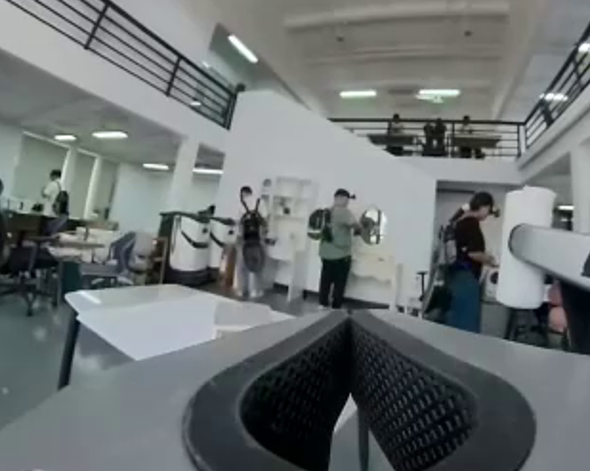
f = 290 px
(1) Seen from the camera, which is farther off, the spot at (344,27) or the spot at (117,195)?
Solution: the spot at (117,195)
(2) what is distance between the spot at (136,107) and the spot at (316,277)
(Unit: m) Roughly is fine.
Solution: ~3.7 m
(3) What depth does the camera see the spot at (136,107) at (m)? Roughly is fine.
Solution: ~3.7 m
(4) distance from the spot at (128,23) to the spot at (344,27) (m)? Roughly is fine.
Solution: ~4.9 m
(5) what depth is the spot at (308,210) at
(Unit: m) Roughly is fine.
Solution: ~4.6 m
